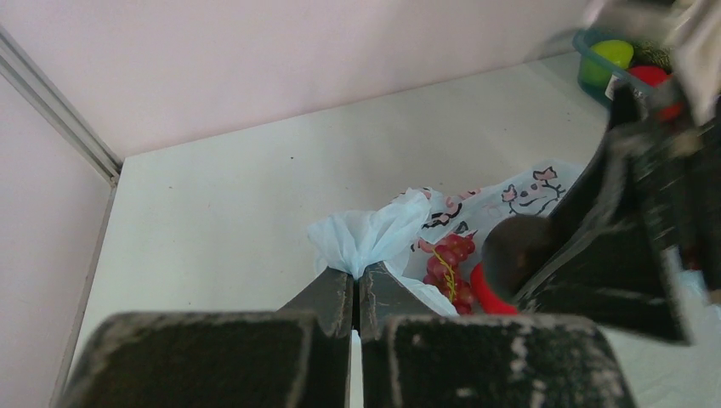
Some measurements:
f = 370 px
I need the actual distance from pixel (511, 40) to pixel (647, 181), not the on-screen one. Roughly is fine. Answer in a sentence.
My estimate is 65 centimetres.
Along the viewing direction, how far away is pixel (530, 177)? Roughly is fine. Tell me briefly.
31 centimetres from the camera.
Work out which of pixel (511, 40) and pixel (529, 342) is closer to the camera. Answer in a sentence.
It looks like pixel (529, 342) is nearer.
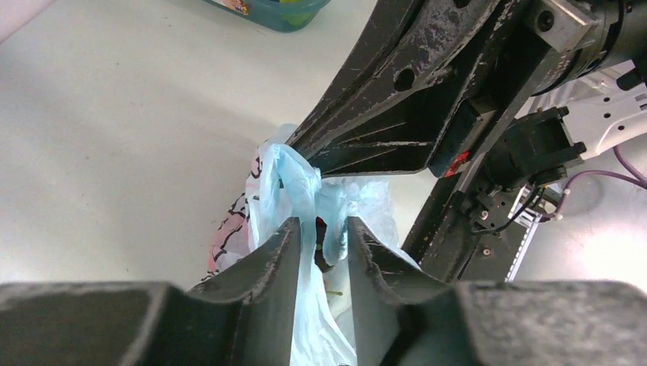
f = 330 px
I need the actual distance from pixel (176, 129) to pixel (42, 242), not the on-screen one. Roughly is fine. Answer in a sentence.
My estimate is 23 centimetres.
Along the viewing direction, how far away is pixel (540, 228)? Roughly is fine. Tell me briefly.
50 centimetres from the camera.
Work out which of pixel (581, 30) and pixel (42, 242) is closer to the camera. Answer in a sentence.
It looks like pixel (581, 30) is nearer.
